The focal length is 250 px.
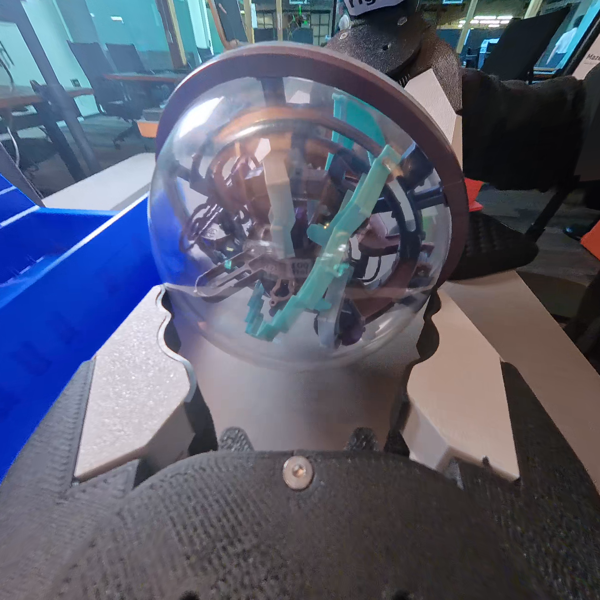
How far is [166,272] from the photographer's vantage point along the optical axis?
115 millimetres

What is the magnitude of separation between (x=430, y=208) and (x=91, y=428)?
0.128 metres

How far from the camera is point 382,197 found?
9.7cm

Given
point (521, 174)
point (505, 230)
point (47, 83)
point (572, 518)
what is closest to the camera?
point (572, 518)

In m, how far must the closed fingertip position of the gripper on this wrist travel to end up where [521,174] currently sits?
0.345

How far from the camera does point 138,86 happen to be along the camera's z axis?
2.931 metres

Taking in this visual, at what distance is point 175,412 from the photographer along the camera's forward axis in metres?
0.065

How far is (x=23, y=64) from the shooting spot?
3.588 m

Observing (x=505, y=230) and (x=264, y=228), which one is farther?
(x=505, y=230)

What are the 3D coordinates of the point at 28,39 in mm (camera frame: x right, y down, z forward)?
(-498, -477, 461)

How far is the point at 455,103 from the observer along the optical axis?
0.467 feet

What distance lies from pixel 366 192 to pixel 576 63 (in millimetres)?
838

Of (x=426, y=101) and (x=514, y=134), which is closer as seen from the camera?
(x=426, y=101)

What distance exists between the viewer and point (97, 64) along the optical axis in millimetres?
2949

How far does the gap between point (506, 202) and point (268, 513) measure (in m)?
3.012

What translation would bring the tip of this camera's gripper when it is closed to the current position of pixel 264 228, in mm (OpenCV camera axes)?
(-14, -14, -54)

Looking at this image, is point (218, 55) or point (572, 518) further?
point (218, 55)

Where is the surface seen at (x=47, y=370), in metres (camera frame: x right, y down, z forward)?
(-0.155, 0.043, 0.154)

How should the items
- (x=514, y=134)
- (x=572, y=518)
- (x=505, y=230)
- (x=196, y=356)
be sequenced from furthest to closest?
(x=505, y=230) > (x=514, y=134) > (x=196, y=356) > (x=572, y=518)

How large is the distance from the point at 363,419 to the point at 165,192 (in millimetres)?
187

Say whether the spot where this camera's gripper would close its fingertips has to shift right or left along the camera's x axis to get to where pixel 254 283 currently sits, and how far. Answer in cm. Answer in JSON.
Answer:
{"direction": "left", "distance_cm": 1.9}

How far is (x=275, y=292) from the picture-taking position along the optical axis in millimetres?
106

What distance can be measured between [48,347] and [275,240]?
16.2 cm

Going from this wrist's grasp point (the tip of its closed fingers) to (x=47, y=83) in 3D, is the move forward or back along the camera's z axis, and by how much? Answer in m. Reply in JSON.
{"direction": "forward", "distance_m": 0.345}

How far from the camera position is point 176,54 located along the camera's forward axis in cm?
414.3

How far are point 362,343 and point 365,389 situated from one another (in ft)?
0.323

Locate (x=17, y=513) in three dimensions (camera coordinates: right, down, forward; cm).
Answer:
(-5.3, 4.0, 4.7)
